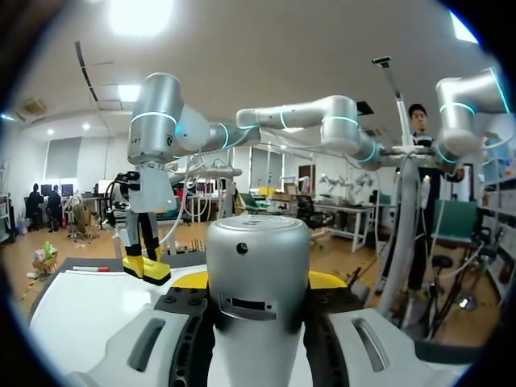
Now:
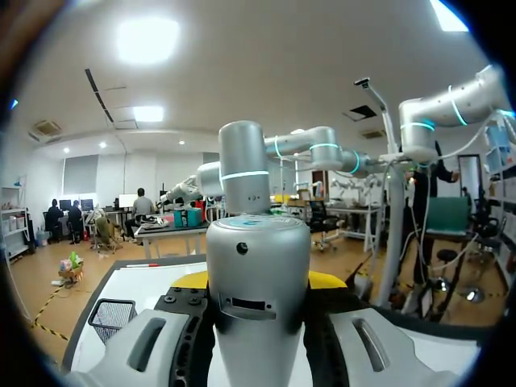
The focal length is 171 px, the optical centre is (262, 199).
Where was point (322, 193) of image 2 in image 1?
[308, 188]
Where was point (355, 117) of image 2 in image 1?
hidden
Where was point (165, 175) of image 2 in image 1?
hidden
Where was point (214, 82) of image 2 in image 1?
[206, 62]
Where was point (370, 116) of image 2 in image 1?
[367, 113]
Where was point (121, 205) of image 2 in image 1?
[100, 191]
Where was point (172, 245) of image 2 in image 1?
hidden
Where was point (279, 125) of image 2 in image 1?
hidden
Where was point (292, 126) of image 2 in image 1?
hidden
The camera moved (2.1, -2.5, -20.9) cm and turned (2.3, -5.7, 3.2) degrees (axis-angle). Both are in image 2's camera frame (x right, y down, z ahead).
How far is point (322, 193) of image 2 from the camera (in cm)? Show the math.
In image 1: (308, 188)
Lens distortion: small
Corrected for the turn = (308, 188) rotated by (-2.3, 5.7, -3.2) degrees = (326, 192)
Disparity in x = 326 - 322 = 4 px, too small to triangulate
Estimated depth ~ 540.6 cm
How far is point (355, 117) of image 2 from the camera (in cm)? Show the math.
In image 1: hidden, so can't triangulate
Estimated depth ~ 284.6 cm
